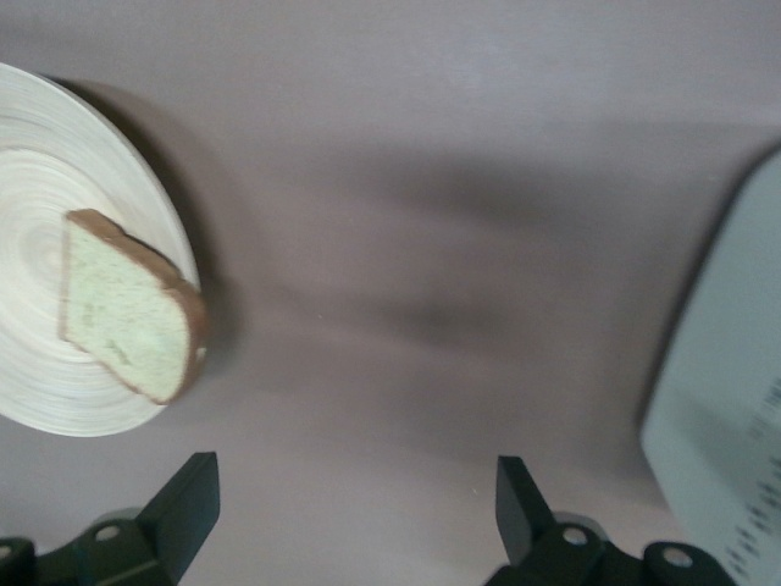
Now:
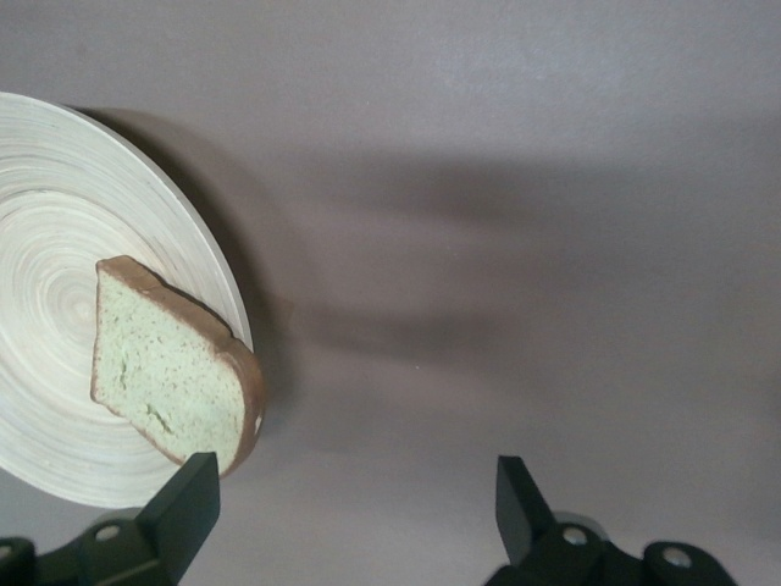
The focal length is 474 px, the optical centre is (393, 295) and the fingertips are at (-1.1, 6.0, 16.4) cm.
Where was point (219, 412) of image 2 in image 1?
[168, 342]
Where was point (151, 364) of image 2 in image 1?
[112, 302]
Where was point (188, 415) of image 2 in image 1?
[143, 347]
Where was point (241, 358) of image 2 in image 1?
[186, 294]
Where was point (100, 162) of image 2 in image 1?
[67, 124]
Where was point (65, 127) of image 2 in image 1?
[36, 92]
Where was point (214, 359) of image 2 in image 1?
[164, 295]
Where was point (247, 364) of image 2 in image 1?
[192, 299]
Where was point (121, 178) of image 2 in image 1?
[86, 139]
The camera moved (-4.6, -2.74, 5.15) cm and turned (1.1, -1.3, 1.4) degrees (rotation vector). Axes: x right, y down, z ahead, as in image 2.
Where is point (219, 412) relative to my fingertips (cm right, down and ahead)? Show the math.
In image 1: (168, 342)
Lens distortion: small
Corrected for the turn = (168, 342) rotated by (-1.1, 1.3, -1.4) degrees = (182, 356)
Shift in y = 356 - 412 = -56 px
Pixels from centre = 356 - 295 = 61 px
Depth = (focal length * move down - pixels from centre * move ahead) / shift = (474 * (-2.74) - 61 * 5.15) / (-56) = (-1298.76 - 314.15) / (-56) = -1612.91 / (-56) = 28.8 cm
Right of the camera: about -10.7 cm
Down from the camera: about 7.2 cm
Offset = (right, down, depth) - fingertips = (-10.7, 7.2, 28.8) - (-1.1, 6.0, 16.4) = (-9.6, 1.2, 12.4) cm
If I closed now, would that point be between the fingertips? no
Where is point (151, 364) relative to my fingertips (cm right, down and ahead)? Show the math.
In image 1: (112, 302)
Lens distortion: small
Corrected for the turn = (112, 302) rotated by (-1.1, 1.3, -1.4) degrees = (127, 318)
Shift in y = 318 - 364 = -46 px
Pixels from centre = 318 - 295 = 23 px
Depth = (focal length * move down - pixels from centre * move ahead) / shift = (474 * (-2.74) - 23 * 5.15) / (-46) = (-1298.76 - 118.45) / (-46) = -1417.21 / (-46) = 30.8 cm
Right of the camera: about -15.8 cm
Down from the camera: about 4.6 cm
Offset = (right, down, depth) - fingertips = (-15.8, 4.6, 30.8) - (-1.1, 6.0, 16.4) = (-14.7, -1.4, 14.4) cm
If I closed now, would that point be between the fingertips? no
